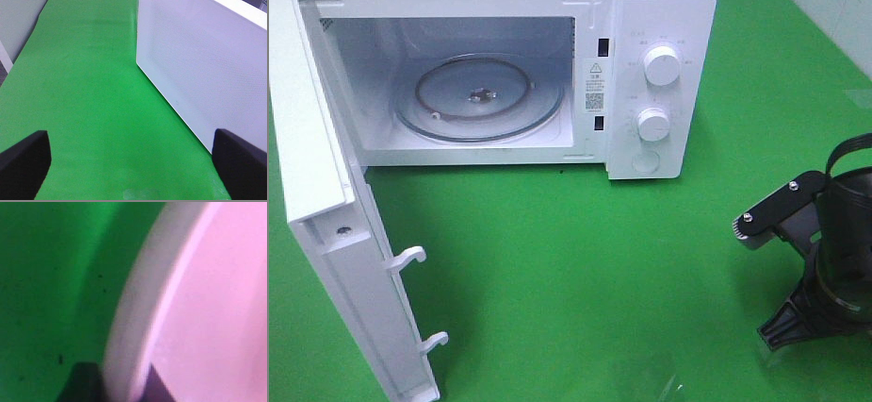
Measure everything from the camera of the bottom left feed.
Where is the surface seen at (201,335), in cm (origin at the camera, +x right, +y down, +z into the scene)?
(2.0, 1.0, 14.1)

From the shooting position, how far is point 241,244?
14.3 cm

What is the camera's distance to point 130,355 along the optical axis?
9.8 centimetres

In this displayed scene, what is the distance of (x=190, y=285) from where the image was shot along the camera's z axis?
0.436ft

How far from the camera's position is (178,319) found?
0.434ft

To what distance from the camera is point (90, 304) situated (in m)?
0.155

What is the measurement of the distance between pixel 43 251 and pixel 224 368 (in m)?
0.069

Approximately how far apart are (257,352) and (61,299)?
6.8 cm

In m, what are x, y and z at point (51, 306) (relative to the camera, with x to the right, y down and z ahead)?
(-0.026, 0.001, 0.148)

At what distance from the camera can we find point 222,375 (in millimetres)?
151

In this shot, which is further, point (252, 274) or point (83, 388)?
point (252, 274)

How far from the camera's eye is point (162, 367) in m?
0.131

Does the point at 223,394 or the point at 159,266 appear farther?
the point at 223,394

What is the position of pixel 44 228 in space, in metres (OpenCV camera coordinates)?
(-0.028, -0.023, 0.143)

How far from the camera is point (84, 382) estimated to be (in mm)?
104

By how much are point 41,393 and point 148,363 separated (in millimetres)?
64

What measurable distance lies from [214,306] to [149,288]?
1.90 inches

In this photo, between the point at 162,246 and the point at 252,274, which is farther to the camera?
the point at 252,274

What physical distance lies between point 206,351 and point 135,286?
0.158 feet

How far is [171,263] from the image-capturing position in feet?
0.315
